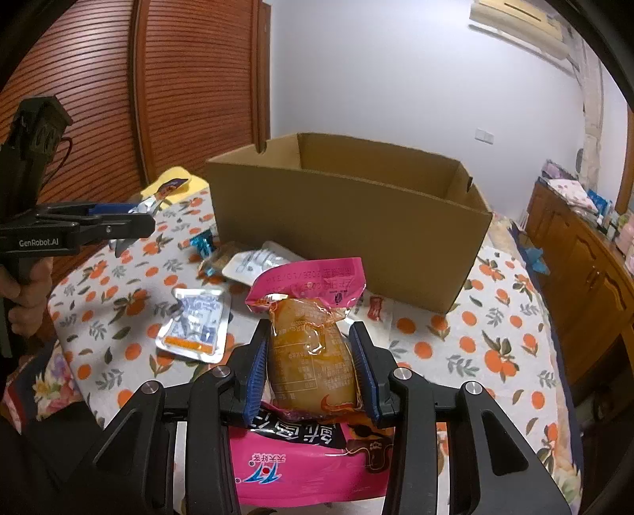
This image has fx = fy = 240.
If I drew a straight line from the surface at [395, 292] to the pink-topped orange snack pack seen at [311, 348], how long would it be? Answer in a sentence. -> In the real scene, the surface at [395, 292] and the pink-topped orange snack pack seen at [311, 348] are separated by 17.8 centimeters, point to point.
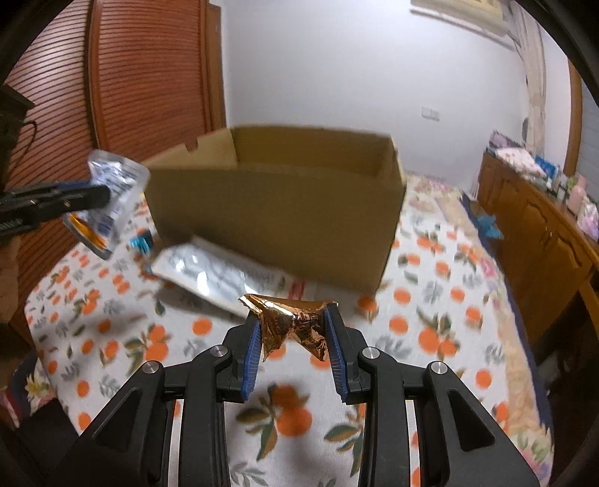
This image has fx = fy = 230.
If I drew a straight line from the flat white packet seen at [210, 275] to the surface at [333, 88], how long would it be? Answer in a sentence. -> In the real scene, the flat white packet seen at [210, 275] and the surface at [333, 88] are separated by 201.9 centimeters, point to point.
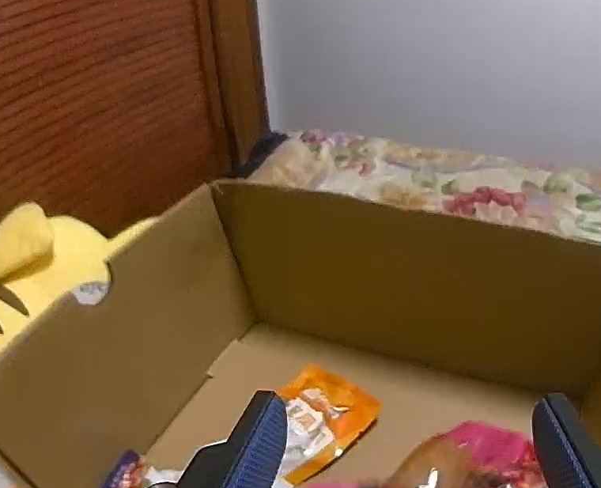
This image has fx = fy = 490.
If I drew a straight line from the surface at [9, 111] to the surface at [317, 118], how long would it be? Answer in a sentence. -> In the real scene, the surface at [9, 111] and the surface at [317, 118] are separated by 168.3 centimeters, point to point.
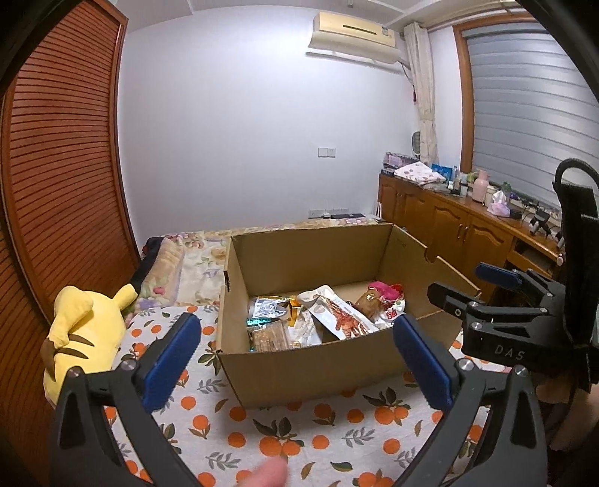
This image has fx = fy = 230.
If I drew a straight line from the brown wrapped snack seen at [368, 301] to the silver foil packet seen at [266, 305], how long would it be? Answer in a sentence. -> In the real scene, the brown wrapped snack seen at [368, 301] and the silver foil packet seen at [266, 305] are separated by 16.7 centimeters, point to point.
